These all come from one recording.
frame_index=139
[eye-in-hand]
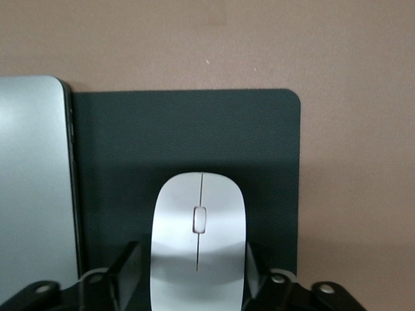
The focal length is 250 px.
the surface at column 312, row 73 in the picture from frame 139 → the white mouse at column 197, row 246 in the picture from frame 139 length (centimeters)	13
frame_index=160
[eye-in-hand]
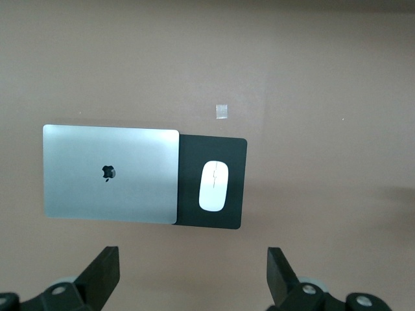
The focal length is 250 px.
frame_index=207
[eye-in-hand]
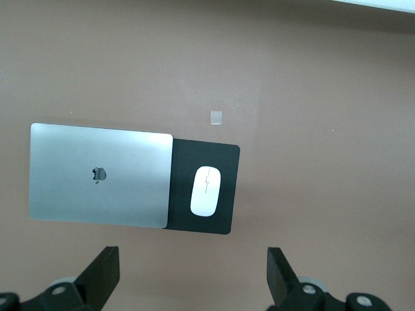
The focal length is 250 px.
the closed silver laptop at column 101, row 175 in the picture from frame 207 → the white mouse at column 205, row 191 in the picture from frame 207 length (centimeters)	23
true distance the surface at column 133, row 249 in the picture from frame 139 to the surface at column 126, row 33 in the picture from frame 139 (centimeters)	13
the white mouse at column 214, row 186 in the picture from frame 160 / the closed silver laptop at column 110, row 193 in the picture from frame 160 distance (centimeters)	23
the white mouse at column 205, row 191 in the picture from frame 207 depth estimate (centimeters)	56
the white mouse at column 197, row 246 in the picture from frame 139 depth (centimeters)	15
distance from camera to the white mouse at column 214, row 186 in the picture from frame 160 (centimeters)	56
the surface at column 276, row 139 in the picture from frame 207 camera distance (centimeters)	56
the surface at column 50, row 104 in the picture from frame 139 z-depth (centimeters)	15
